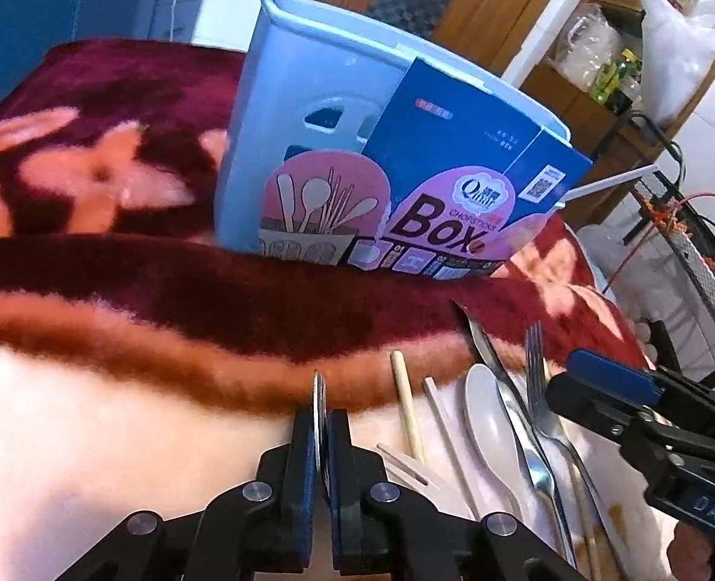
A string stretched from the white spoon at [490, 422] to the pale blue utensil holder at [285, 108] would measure 5.8 inches.
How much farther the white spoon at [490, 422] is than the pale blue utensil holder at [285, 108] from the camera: 1.4 inches.
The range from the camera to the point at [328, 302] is 6.3 inches.
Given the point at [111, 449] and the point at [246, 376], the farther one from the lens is the point at [246, 376].
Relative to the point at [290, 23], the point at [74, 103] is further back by 3.5 inches.
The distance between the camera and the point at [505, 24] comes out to 41.7 inches.
